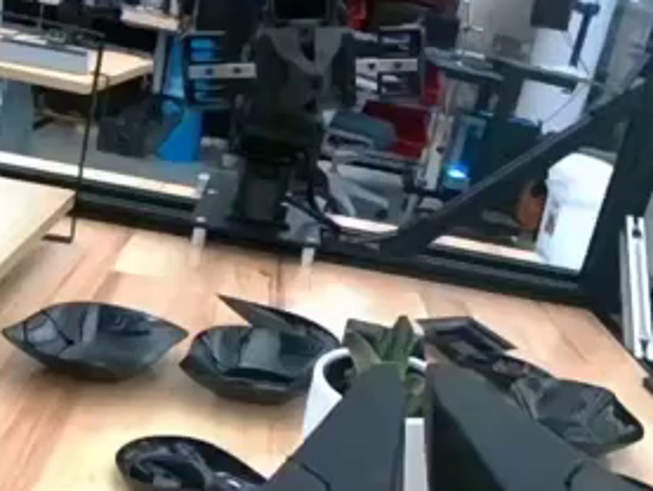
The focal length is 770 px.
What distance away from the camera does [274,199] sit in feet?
2.461

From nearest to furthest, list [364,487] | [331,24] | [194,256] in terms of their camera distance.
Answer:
[364,487] → [331,24] → [194,256]

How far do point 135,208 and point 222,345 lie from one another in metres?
0.311

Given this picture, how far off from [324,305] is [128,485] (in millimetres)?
301

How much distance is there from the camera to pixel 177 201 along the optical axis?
79.6 centimetres

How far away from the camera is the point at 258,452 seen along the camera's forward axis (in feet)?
1.411

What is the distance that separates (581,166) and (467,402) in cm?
81.9

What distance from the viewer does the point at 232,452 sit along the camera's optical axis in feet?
1.393

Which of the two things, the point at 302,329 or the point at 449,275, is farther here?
the point at 449,275

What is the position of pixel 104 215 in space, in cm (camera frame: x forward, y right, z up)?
(75.2, -21.6, 2.8)

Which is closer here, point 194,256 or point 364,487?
point 364,487

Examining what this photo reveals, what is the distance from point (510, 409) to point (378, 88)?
53.2 cm

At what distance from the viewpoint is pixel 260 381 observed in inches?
18.23

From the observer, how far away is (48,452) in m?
0.392

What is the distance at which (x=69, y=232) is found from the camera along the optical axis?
69.2 centimetres

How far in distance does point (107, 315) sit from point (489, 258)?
466 mm

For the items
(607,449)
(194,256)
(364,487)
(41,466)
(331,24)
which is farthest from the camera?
(194,256)

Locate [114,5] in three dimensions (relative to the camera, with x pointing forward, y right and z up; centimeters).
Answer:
(323.8, -88.4, 99.7)

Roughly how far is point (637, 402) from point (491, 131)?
3.666 metres

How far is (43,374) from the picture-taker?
45.9cm

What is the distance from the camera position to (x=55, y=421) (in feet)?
1.370

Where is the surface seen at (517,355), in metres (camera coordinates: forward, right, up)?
(0.639, 0.162, -0.093)

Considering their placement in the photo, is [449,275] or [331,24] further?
[449,275]
